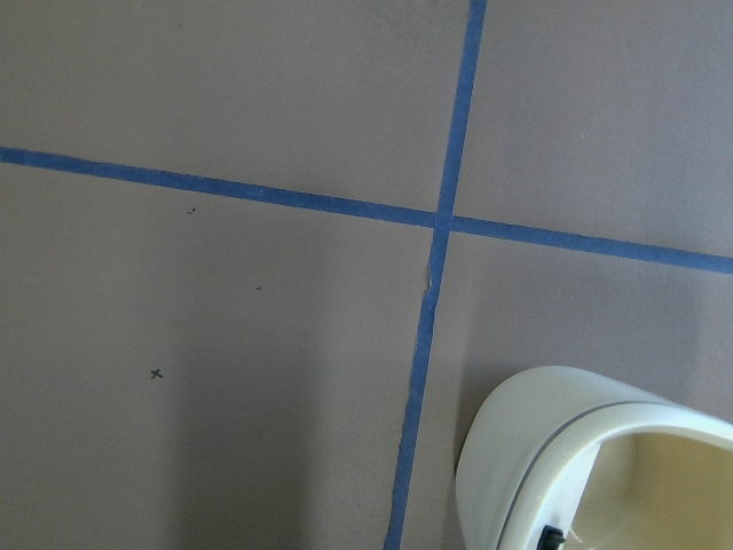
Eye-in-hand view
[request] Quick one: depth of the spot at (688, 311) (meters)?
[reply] 0.340 m
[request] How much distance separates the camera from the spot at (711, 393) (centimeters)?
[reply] 34.1 cm
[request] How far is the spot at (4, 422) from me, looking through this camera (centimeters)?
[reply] 34.2 cm
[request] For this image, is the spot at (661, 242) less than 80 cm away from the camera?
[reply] yes
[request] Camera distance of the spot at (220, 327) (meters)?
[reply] 0.340 m
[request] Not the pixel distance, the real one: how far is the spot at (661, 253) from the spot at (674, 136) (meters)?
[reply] 0.075 m
